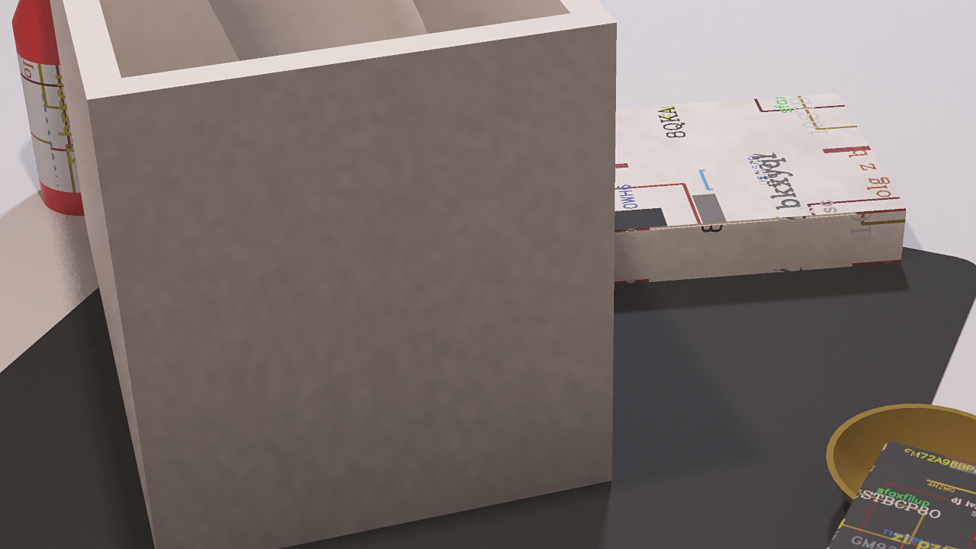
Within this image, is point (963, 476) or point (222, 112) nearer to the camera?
point (963, 476)

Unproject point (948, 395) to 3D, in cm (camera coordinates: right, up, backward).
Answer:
(21.6, -5.7, -87.6)

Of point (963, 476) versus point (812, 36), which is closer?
point (963, 476)

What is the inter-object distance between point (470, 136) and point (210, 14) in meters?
0.30

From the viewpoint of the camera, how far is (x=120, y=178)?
68.4 centimetres

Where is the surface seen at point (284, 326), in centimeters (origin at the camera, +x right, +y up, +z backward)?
(-8.0, -2.1, -73.6)

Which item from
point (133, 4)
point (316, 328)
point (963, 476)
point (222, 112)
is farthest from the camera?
point (133, 4)

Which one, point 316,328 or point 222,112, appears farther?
point 316,328

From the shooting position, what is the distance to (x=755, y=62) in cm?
118.9

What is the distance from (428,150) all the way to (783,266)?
0.31 metres

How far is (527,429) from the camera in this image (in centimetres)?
79.7

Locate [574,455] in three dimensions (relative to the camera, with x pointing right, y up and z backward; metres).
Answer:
(0.038, -0.079, -0.812)

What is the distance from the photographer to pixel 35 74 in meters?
1.00

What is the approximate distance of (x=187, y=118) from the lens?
2.230 feet

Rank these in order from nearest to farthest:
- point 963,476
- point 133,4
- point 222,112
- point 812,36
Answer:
point 963,476
point 222,112
point 133,4
point 812,36

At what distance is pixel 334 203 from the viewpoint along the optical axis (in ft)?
2.35

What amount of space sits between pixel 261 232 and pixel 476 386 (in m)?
0.12

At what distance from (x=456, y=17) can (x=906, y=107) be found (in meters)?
0.35

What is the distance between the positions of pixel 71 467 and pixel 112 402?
0.05m

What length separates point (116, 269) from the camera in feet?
2.31

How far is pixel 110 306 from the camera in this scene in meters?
0.82

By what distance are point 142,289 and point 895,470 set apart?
0.34 metres

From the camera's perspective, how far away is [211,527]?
776 mm
